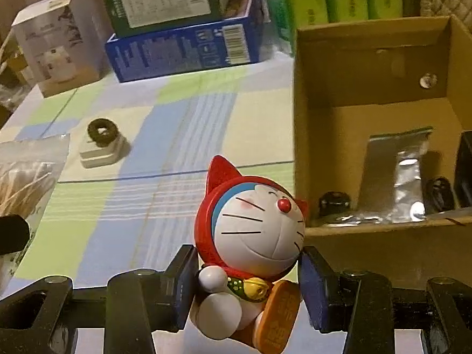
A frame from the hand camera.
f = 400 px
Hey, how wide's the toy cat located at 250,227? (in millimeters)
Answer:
33
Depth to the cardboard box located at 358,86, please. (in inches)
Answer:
21.0
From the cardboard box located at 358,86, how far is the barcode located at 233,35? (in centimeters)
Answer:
25.0
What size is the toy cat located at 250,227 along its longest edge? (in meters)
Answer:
0.057
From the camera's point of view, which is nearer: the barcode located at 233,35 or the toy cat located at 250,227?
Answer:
toy cat
